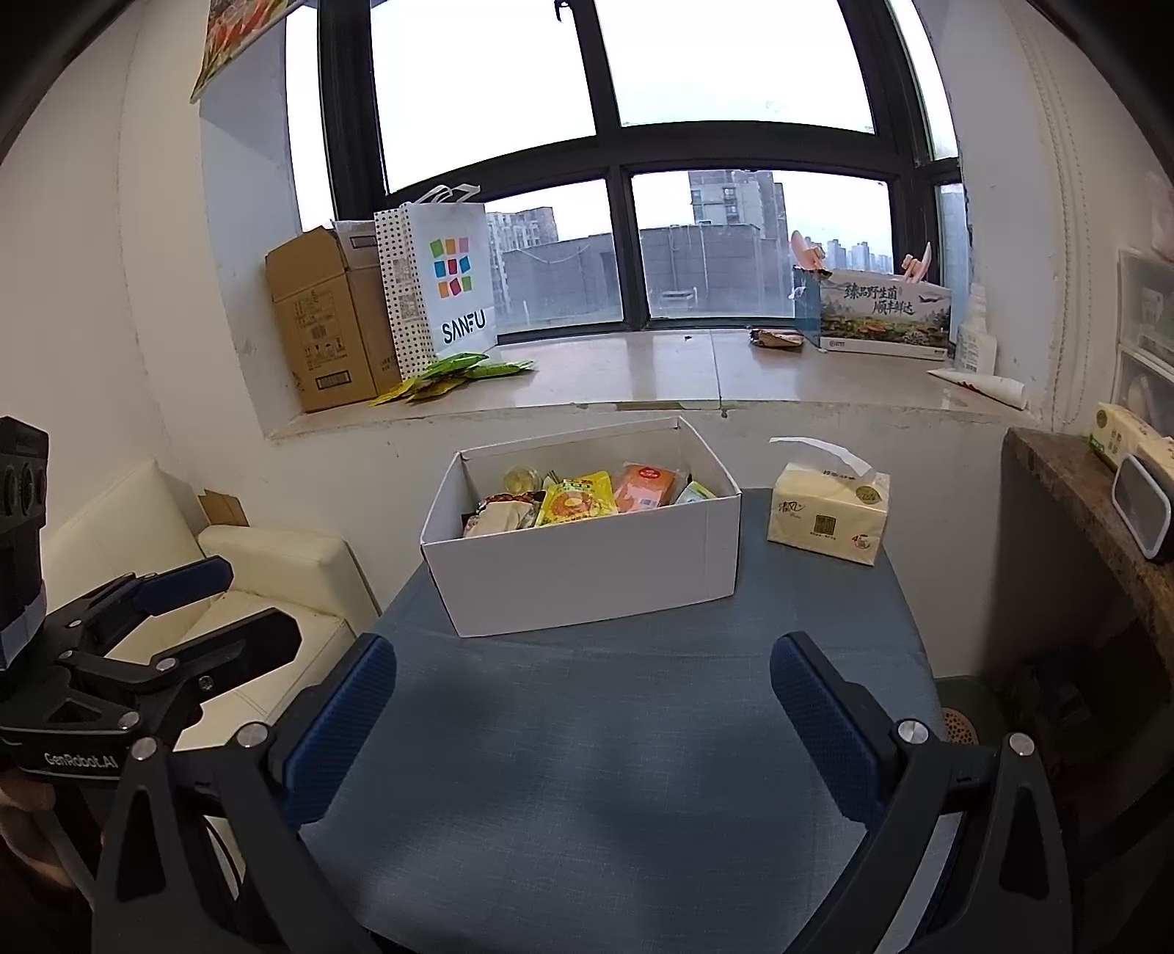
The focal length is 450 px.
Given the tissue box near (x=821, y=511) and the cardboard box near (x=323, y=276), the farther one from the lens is the cardboard box.
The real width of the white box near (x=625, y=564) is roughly 0.282 m.
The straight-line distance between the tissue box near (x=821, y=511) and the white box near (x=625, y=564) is 0.226 m.
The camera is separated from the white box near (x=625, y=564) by 0.401 m.
